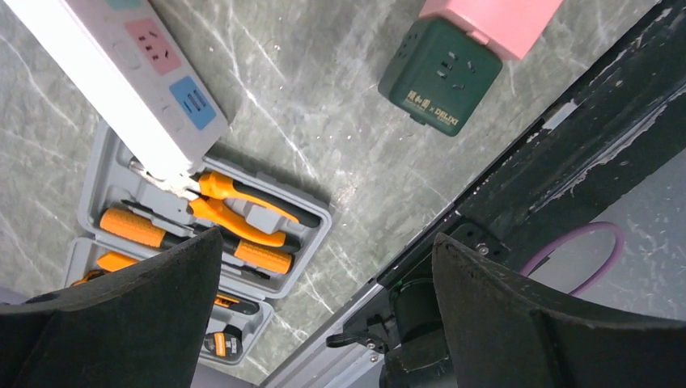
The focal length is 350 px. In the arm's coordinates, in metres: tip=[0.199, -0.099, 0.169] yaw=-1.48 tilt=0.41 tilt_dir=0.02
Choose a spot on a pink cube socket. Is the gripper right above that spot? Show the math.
Pink cube socket: at (503, 23)
Spot straight below the gripper: (330, 128)
Gap right in the picture ≈ 0.100 m
Gap up in the picture ≈ 0.081 m
Picture right, in the arm's axes = (cos(yaw), sin(yaw)) = (cos(-1.48), sin(-1.48)) = (0.091, -0.996)
Picture up, in the arm's axes = (-sin(yaw), cos(yaw)) = (0.996, 0.091)
Move = gap right × picture right + gap up × picture up = 0.100 × (0.091, -0.996) + 0.081 × (0.996, 0.091) = (0.090, -0.092) m
Goal = tip + move = (0.199, -0.099) + (0.090, -0.092) = (0.289, -0.191) m
Distance to move = √(0.090² + (-0.092)²) = 0.129 m
Lined up (within 0.02 m)? 0.129 ≥ 0.02, so no
